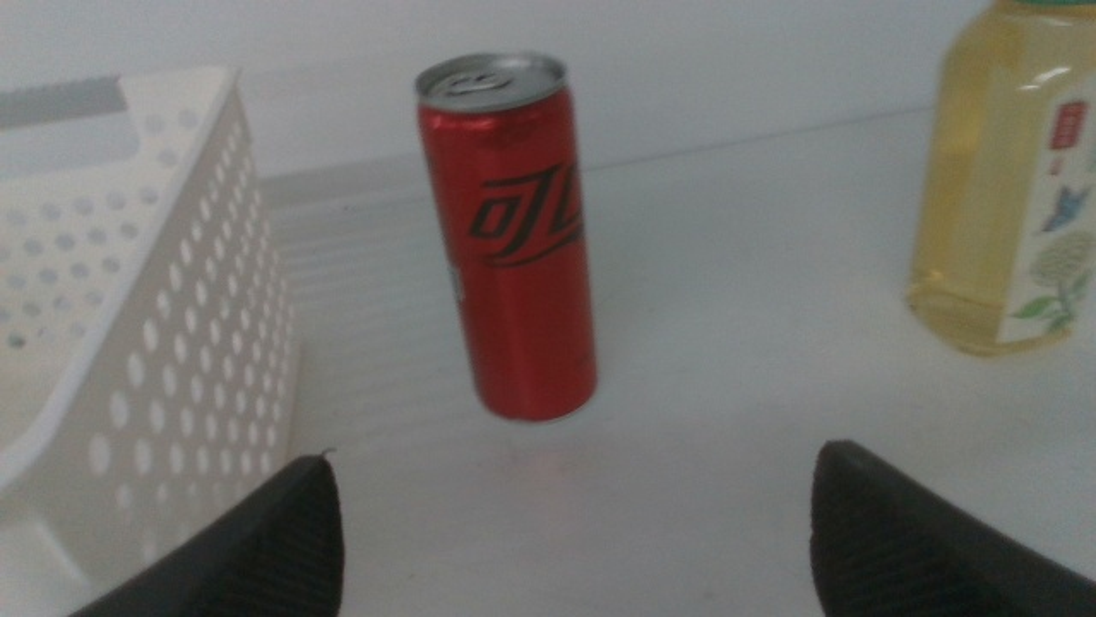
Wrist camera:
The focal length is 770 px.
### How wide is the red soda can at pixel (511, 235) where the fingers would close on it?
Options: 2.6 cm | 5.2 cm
5.2 cm

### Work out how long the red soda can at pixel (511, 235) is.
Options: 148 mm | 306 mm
148 mm

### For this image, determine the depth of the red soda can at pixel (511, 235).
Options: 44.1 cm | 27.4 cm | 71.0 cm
27.4 cm

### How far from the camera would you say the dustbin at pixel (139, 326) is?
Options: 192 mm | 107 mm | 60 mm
192 mm

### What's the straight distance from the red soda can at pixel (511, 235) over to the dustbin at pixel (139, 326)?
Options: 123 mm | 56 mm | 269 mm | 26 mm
123 mm

